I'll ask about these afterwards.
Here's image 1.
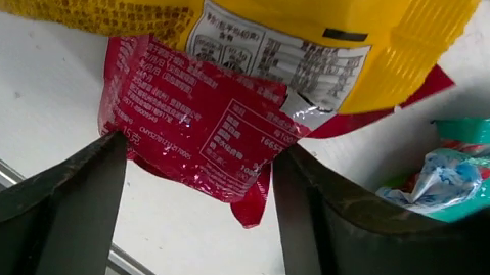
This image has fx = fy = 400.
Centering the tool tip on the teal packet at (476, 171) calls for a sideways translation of 8 cm to the right.
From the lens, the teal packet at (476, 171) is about 12 cm away.
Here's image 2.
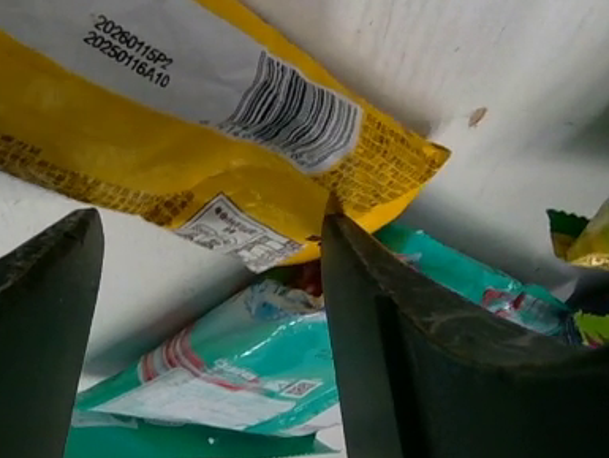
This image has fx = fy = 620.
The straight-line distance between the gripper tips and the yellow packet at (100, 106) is 5 cm.
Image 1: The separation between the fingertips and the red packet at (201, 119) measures 3 cm.
